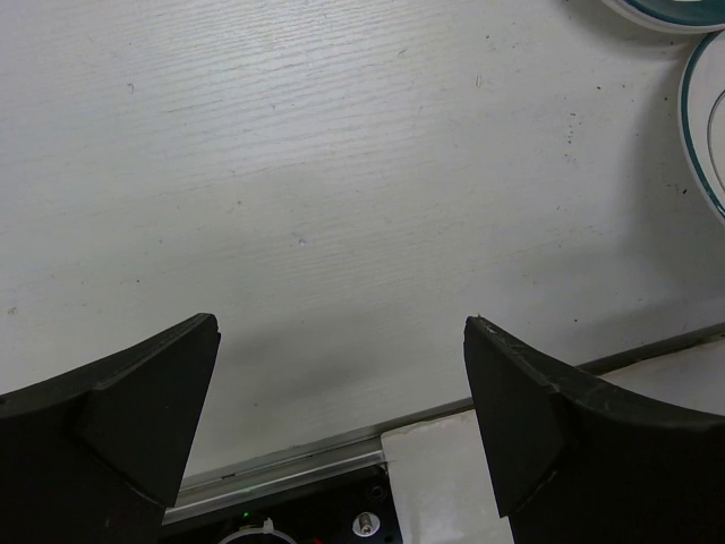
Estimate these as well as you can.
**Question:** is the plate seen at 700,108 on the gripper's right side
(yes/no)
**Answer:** yes

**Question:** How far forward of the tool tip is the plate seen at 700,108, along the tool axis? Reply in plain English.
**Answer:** Roughly 18cm ahead of the tips.

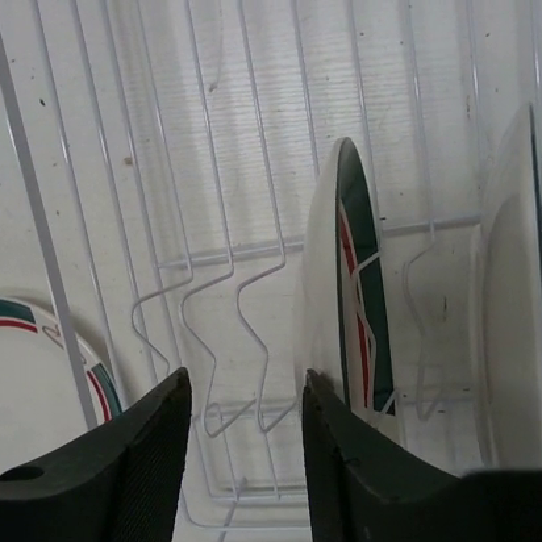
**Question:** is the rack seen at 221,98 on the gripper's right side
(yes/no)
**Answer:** no

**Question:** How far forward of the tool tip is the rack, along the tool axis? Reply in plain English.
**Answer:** Roughly 23cm ahead of the tips.

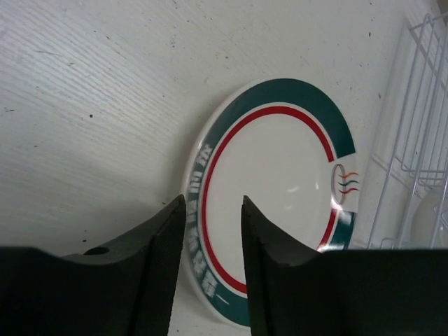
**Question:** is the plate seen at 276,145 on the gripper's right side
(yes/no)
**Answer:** yes

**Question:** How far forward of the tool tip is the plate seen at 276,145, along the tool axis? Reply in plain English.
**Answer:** Roughly 8cm ahead of the tips.

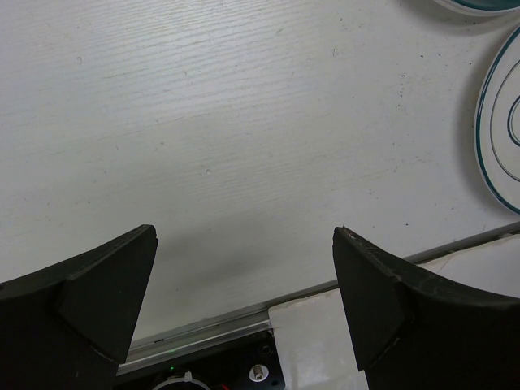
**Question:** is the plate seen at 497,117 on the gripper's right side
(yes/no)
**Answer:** yes

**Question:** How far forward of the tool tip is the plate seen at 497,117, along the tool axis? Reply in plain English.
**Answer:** Roughly 17cm ahead of the tips.

